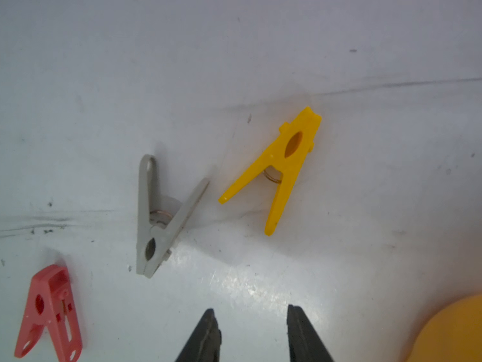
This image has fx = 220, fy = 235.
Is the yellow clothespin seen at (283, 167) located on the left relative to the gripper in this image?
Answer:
No
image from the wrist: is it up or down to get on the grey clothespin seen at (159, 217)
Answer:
I'd say up.
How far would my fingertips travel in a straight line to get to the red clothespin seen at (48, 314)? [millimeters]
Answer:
105 mm, roughly.
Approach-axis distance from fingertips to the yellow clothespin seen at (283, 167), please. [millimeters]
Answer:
Approx. 28 mm.
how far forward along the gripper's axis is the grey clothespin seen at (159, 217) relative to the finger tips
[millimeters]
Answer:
30 mm in the pointing direction.
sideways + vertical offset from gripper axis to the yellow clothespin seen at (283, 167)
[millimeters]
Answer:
Go 17 mm to the right and 54 mm up.
